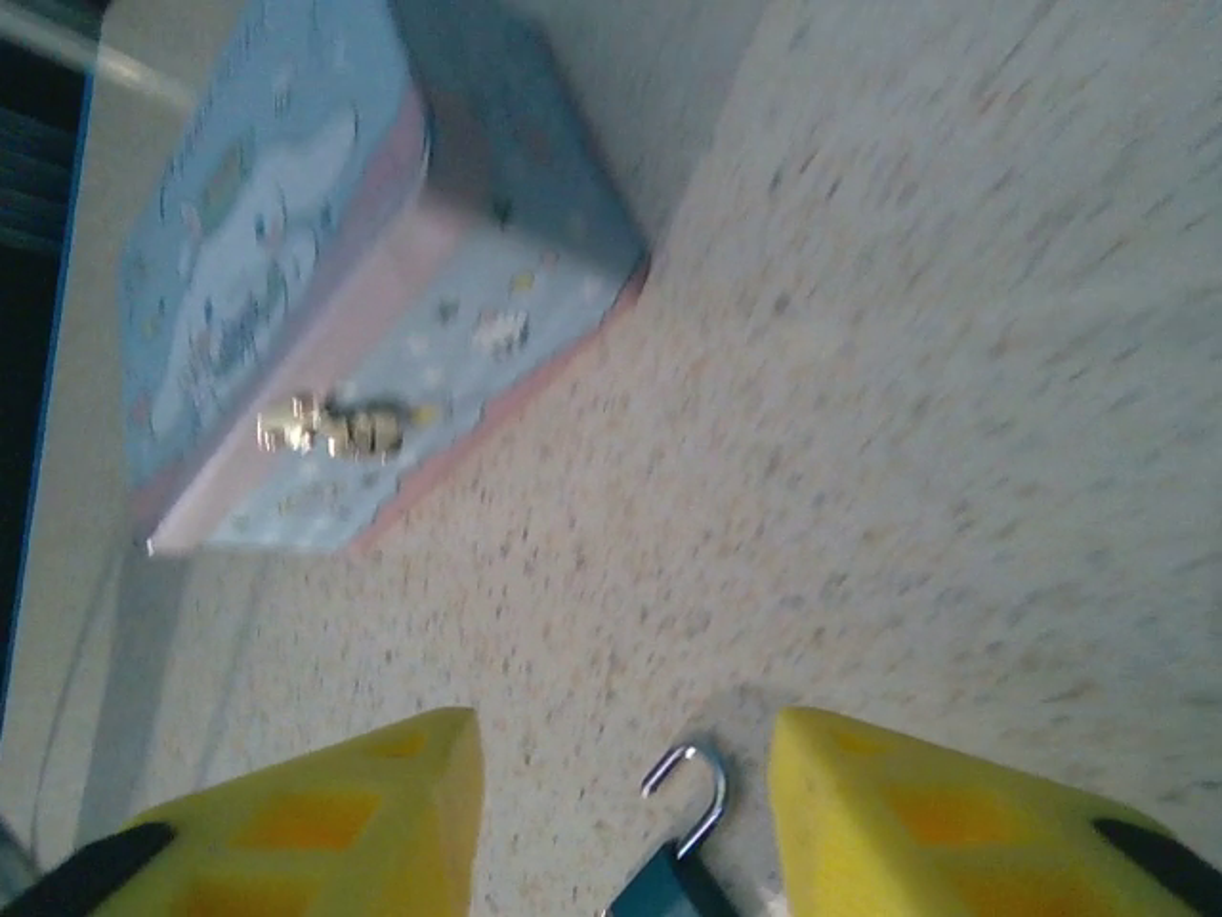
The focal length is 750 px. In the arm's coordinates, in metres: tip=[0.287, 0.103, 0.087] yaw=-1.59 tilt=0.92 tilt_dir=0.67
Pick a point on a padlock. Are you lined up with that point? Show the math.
Padlock: pixel (673, 887)
Spot straight below the gripper: (872, 693)
Offset right in the image: about -0.046 m
Offset up in the image: about -0.044 m
Image right, in the arm's axes = (cos(yaw), sin(yaw)) = (cos(-1.59), sin(-1.59)) = (-0.019, -1.000)
Image up, in the arm's axes = (-sin(yaw), cos(yaw)) = (1.000, -0.019)
Move = offset right * image right + offset up * image up = -0.046 * (-0.019, -1.000) + (-0.044) * (1.000, -0.019) = (-0.043, 0.047) m
New position = tip + move = (0.287, 0.103) + (-0.043, 0.047) = (0.244, 0.150) m
Length of the move = sqrt((-0.043)^2 + 0.047^2) = 0.064 m
Lined up (within 0.02 m)? 0.064 >= 0.02, so no
